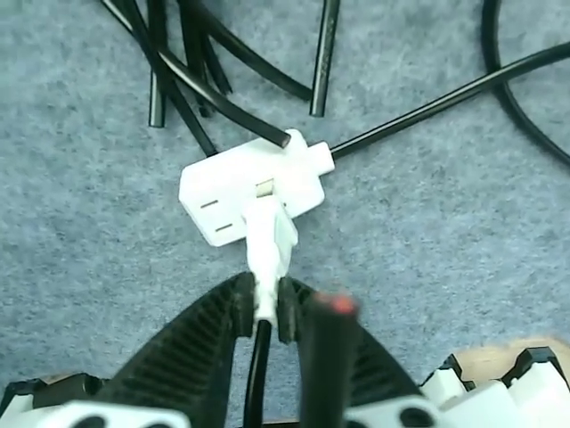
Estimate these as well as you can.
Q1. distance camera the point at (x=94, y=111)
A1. ~146 mm

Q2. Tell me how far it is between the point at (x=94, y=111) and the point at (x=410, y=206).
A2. ~129 mm

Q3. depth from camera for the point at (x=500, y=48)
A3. ~142 mm

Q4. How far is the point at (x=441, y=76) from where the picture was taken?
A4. ~146 mm

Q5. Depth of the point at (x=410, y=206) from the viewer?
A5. ~171 mm

